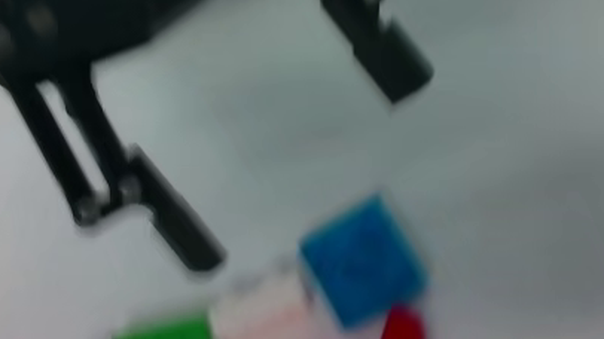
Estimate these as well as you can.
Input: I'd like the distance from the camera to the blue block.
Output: About 290 mm.
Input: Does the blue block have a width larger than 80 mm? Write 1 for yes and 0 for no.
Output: 0
